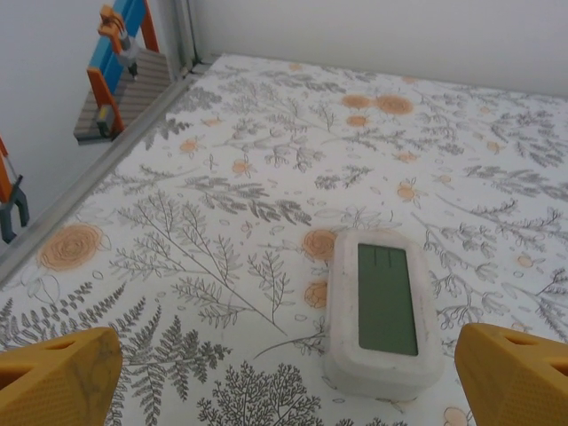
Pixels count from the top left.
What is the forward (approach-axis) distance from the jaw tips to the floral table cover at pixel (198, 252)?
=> 13.6 cm
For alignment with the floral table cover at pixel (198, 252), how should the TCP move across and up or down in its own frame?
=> left: 6.0 cm, then down: 5.6 cm
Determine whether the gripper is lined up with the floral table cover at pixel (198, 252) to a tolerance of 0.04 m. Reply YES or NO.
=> NO
